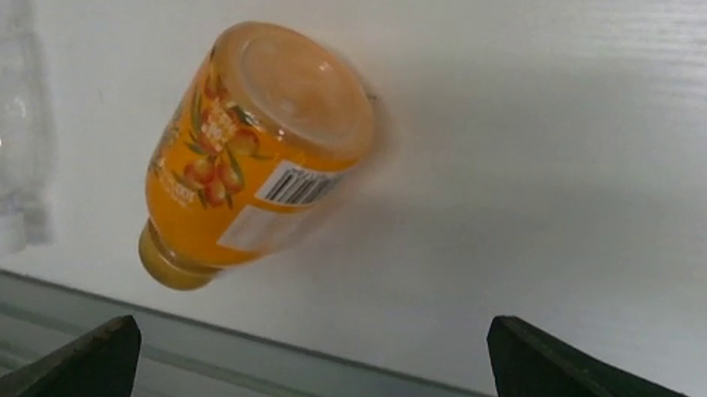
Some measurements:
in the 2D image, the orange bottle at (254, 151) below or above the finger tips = above
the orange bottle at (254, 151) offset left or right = left 1.8 centimeters
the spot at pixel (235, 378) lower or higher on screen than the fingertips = lower
